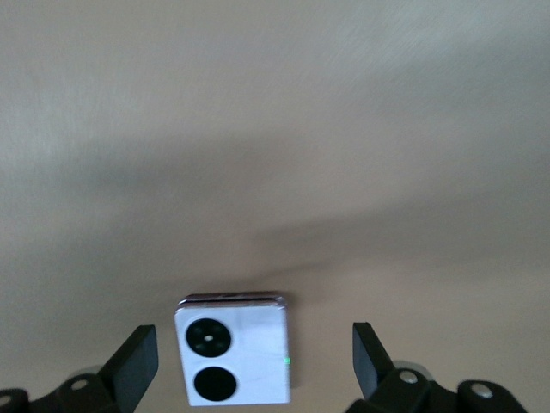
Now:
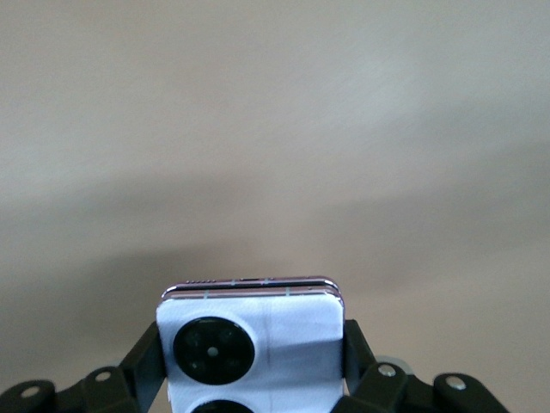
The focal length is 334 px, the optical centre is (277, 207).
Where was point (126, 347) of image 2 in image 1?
[279, 275]
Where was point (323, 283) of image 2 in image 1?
moved
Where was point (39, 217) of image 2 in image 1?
[159, 77]
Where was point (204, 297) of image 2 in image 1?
moved
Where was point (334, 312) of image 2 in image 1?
moved
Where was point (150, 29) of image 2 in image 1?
out of view
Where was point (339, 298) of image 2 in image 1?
moved
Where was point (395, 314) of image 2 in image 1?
out of view
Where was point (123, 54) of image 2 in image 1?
out of view
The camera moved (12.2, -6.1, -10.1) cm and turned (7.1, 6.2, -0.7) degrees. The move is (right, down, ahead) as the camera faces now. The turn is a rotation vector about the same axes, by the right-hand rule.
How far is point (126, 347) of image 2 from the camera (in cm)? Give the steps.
Same point in image 1: (279, 275)
Lens distortion: small
With the camera's turn undone = (279, 275) rotated by (-7.1, -6.2, 0.7) degrees = (241, 320)
Shift in x = 241 − 126 = 115 px
Pixels from centre = 241 − 277 = -36 px
Depth = (focal length × move right − pixels from centre × move ahead) / shift = (334 × 12.2 − (-36) × (-10.1)) / 115 = (4074.8 − 363.6) / 115 = 3711.2 / 115 = 32.3 cm
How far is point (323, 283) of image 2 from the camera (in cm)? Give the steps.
Same point in image 1: it moved, so can't triangulate
Estimated depth ≈ 14.3 cm
